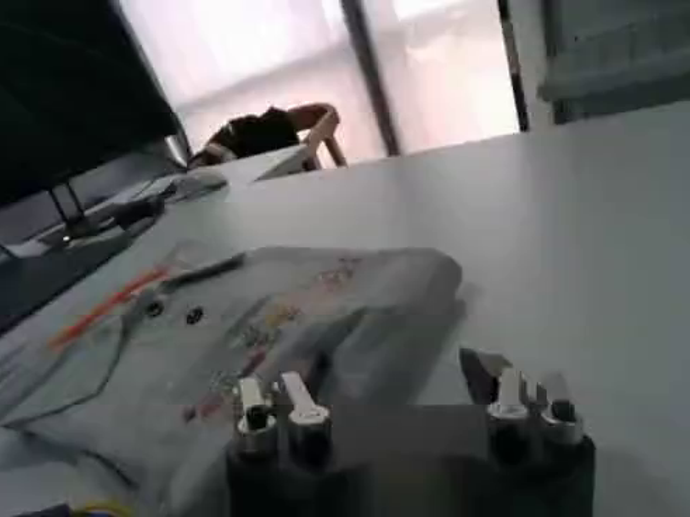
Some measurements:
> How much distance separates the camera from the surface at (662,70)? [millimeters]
816 millimeters
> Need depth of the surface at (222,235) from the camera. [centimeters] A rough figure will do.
58 centimeters
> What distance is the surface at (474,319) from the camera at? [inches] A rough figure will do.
10 inches
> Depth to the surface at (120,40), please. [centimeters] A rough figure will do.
103 centimeters
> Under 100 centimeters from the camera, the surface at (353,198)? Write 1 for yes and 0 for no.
1
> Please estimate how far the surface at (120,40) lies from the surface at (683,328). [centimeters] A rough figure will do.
115 centimeters
